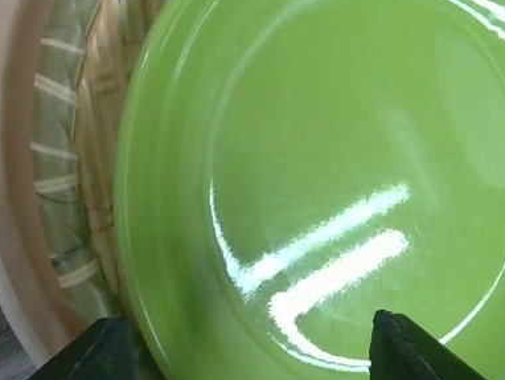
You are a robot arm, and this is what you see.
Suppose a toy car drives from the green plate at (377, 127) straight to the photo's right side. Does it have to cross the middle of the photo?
No.
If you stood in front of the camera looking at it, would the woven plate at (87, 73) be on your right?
Yes.
